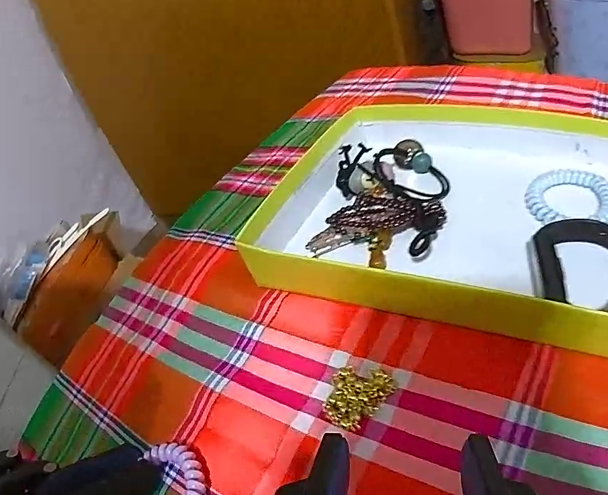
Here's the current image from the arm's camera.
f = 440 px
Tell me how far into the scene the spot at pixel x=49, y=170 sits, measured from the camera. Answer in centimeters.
98.2 cm.

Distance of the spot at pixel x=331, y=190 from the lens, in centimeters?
28.8 cm.

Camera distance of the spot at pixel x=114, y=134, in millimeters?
1067 mm.

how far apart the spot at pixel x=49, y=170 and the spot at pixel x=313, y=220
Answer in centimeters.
99.7 cm.

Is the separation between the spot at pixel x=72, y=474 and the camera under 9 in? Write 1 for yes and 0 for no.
1

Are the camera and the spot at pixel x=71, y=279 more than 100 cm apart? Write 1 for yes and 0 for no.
0

